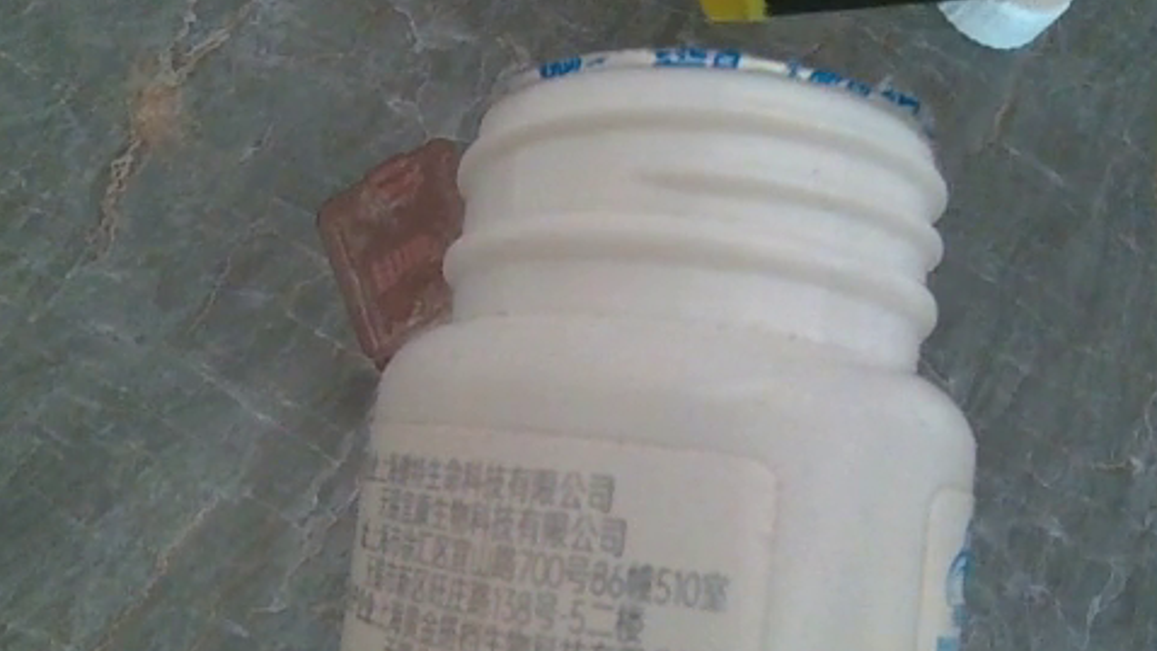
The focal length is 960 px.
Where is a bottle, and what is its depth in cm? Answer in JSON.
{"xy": [657, 569], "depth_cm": 5.3}
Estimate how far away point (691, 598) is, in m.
0.05
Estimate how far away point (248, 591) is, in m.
0.19
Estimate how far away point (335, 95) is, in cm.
21.7
